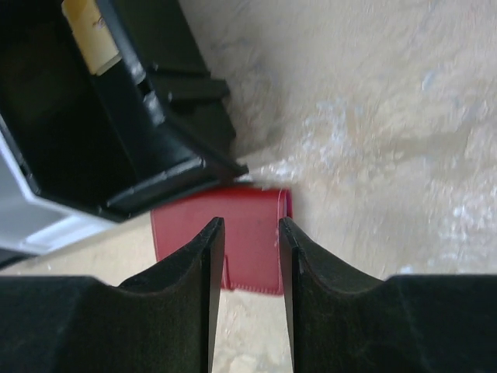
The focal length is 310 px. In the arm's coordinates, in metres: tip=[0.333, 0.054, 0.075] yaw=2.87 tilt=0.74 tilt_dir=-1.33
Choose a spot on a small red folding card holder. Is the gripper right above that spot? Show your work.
Small red folding card holder: at (252, 211)
Going straight down, the gripper lands at: (283, 197)
Error right in the image ≈ -0.019 m
Error up in the image ≈ -0.010 m
Image right, in the arm's axes = (cos(yaw), sin(yaw)) = (cos(2.87), sin(2.87)) = (-0.963, 0.268)
Image up, in the arm's axes = (-sin(yaw), cos(yaw)) = (-0.268, -0.963)
Move = error right × image right + error up × image up = -0.019 × (-0.963, 0.268) + (-0.010) × (-0.268, -0.963) = (0.021, 0.005) m
Goal = tip + move = (0.333, 0.054) + (0.021, 0.005) = (0.354, 0.059) m
Distance to move = √(0.021² + 0.005²) = 0.022 m
Lined up (within 0.02 m)? 0.022 ≥ 0.02, so no
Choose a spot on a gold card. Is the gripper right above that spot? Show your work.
Gold card: at (95, 43)
Going straight down, the gripper lands at: (283, 197)
Error right in the image ≈ -0.145 m
Error up in the image ≈ 0.101 m
Image right, in the arm's axes = (cos(yaw), sin(yaw)) = (cos(2.87), sin(2.87)) = (-0.963, 0.268)
Image up, in the arm's axes = (-sin(yaw), cos(yaw)) = (-0.268, -0.963)
Move = error right × image right + error up × image up = -0.145 × (-0.963, 0.268) + 0.101 × (-0.268, -0.963) = (0.113, -0.136) m
Goal = tip + move = (0.333, 0.054) + (0.113, -0.136) = (0.446, -0.082) m
Distance to move = √(0.113² + (-0.136)²) = 0.177 m
Lined up (within 0.02 m)? 0.177 ≥ 0.02, so no
